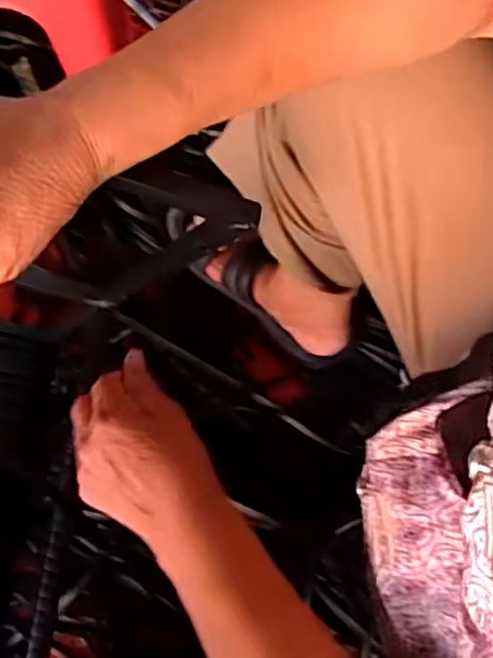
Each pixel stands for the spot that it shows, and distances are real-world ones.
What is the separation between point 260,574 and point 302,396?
0.422 metres

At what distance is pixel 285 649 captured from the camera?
353mm

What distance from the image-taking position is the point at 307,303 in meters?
0.732

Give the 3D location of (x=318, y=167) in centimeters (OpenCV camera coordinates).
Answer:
(4.7, -10.8, 44.2)

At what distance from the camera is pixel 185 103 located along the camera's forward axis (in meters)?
0.296

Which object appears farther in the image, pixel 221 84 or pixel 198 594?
pixel 198 594

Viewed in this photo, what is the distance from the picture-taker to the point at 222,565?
0.384 m

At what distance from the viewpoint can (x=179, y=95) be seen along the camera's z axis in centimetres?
29.4

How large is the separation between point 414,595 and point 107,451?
194mm

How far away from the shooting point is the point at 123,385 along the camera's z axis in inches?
17.95

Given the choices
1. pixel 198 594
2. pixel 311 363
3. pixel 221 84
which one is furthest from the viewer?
pixel 311 363

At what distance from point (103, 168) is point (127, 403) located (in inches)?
7.36

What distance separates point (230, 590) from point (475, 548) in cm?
18.5

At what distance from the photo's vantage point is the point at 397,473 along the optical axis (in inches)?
14.44

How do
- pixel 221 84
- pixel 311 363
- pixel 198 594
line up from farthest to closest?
1. pixel 311 363
2. pixel 198 594
3. pixel 221 84

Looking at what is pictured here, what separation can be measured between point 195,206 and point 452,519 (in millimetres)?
210

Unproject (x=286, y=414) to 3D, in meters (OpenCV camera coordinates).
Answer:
(0.044, 0.096, 0.782)

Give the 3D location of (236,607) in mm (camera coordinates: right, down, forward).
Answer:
(-6, 146, 367)

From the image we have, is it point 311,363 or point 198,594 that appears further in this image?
point 311,363

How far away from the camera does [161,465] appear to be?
1.378 ft

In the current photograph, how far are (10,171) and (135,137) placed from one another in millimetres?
57

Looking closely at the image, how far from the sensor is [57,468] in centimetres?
77.9
